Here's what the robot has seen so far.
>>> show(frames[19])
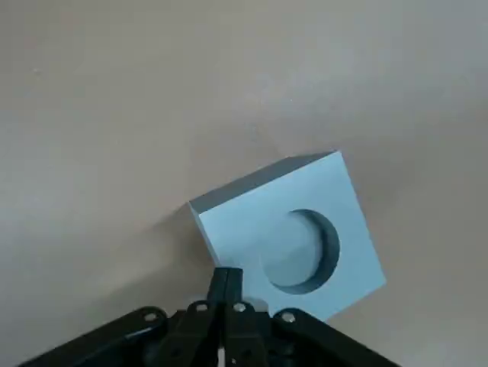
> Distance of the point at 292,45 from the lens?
Depth: 236 mm.
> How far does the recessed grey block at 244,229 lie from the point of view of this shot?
About 159 mm.
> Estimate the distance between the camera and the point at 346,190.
172 mm from the camera.
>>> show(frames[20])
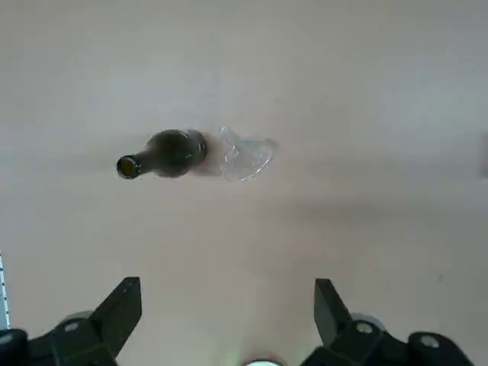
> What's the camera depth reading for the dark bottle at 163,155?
The dark bottle at 163,155 sits about 456 mm away.
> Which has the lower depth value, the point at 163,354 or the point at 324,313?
The point at 324,313 is closer.
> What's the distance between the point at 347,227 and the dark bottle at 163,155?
Just about 424 mm.
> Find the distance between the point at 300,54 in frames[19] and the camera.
I'd say 238 mm.
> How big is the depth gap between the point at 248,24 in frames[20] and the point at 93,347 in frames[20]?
Roughly 498 mm.
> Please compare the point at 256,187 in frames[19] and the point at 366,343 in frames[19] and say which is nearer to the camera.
I'd say the point at 256,187 in frames[19].
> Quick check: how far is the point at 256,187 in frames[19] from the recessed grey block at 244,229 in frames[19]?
It's about 23 mm.
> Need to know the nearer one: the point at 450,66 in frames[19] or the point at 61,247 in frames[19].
The point at 61,247 in frames[19], I think.
